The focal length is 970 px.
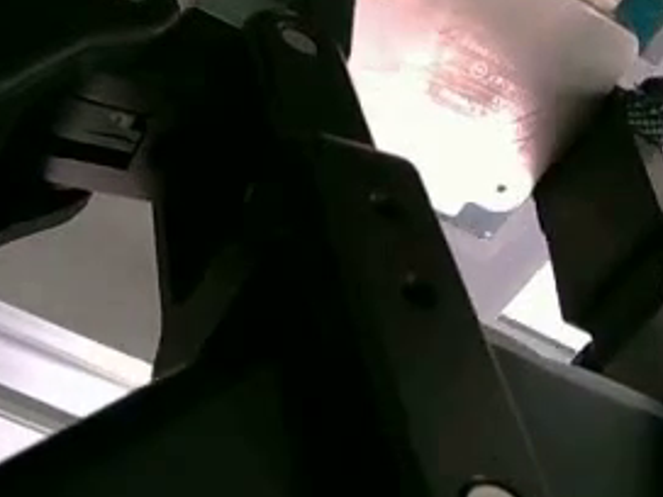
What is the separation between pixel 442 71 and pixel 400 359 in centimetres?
7.6

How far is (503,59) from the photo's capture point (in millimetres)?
138

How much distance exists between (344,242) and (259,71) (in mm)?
29

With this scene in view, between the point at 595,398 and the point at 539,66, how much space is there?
6.5cm

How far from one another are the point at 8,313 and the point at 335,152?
5.82 inches

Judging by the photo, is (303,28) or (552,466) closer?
(552,466)

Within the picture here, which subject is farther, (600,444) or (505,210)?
(505,210)

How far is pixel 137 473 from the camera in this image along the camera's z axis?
0.067 m

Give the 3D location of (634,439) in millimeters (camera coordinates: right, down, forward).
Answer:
(27, 17, 86)

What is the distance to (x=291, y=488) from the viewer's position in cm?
7.1

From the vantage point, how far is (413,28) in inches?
5.35

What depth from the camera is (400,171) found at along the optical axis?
0.093 m

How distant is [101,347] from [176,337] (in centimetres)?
12.8

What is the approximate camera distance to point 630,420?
0.288 ft

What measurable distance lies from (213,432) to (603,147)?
0.289ft

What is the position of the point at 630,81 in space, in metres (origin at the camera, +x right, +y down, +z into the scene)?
(0.046, -0.025, 0.143)

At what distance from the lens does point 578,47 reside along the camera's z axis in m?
0.137

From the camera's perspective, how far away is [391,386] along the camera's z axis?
0.230 feet

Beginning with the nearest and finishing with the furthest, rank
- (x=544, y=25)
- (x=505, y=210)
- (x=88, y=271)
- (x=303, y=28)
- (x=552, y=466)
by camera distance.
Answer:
1. (x=552, y=466)
2. (x=303, y=28)
3. (x=544, y=25)
4. (x=505, y=210)
5. (x=88, y=271)

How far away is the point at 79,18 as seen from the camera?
3.84 inches

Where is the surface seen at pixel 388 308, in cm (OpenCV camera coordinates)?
(0.5, 0.4, 7.7)

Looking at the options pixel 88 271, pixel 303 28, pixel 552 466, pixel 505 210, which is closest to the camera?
pixel 552 466

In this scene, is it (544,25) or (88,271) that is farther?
(88,271)
